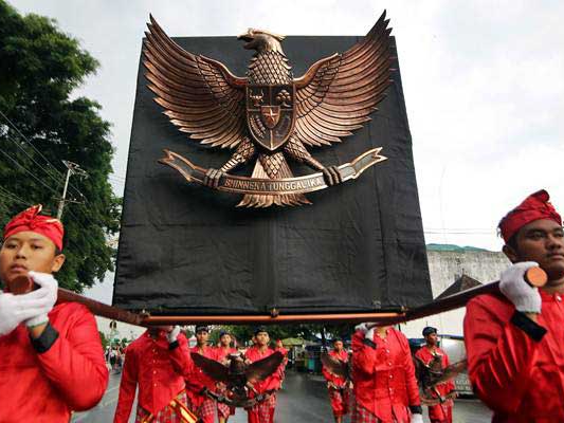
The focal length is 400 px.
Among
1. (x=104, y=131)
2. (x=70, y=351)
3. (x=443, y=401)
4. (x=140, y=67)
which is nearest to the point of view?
(x=70, y=351)

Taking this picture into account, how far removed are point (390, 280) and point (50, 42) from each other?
16013mm

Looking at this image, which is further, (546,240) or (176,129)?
(176,129)

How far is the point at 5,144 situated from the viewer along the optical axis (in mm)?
14226

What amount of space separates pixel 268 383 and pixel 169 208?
5.16 m

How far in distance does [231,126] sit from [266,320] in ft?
5.34

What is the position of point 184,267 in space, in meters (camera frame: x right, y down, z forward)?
(-0.72, 0.41, 2.93)

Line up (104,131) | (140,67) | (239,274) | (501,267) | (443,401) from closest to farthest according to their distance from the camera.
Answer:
1. (239,274)
2. (140,67)
3. (443,401)
4. (104,131)
5. (501,267)

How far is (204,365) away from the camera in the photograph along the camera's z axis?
13.4 ft

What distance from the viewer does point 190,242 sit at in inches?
118

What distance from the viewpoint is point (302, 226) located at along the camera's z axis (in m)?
3.08

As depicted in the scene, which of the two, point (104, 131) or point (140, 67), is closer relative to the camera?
point (140, 67)

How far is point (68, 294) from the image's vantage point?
1955 millimetres

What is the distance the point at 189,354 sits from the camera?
169 inches

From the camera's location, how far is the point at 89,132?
16.5 metres

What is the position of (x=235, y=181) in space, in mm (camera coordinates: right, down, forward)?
(-357, -231, 3044)

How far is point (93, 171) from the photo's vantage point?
1770cm

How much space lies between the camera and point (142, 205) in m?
3.05

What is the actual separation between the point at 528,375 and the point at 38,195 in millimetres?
17240

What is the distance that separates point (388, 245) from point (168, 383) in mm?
2819

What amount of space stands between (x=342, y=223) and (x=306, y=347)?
1167 inches

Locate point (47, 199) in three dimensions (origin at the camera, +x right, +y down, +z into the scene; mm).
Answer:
(-9243, -481, 15670)
